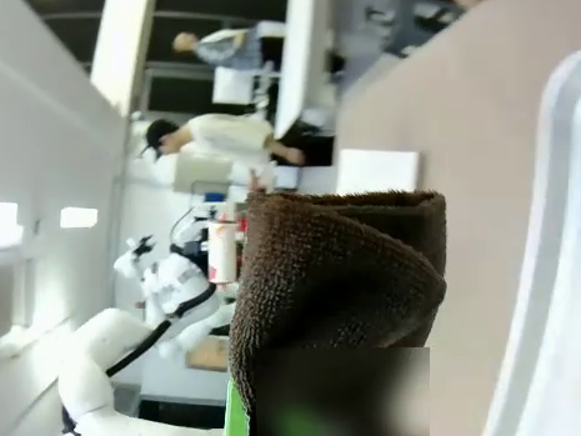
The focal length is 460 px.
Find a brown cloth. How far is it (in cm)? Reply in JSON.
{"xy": [344, 271], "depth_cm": 12.7}
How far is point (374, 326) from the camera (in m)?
0.130
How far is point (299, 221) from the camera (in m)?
0.128
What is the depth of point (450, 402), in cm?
44.1
